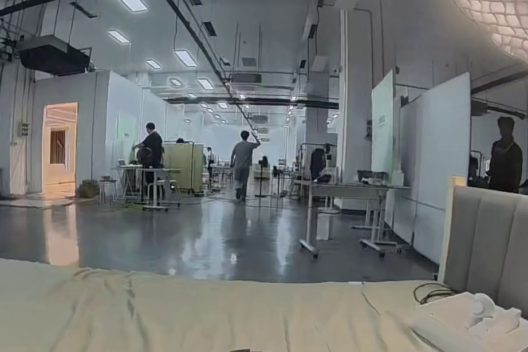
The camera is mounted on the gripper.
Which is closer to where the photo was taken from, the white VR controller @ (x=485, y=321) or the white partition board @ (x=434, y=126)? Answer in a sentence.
Between the white VR controller @ (x=485, y=321) and the white partition board @ (x=434, y=126), the one more in the foreground is the white VR controller.
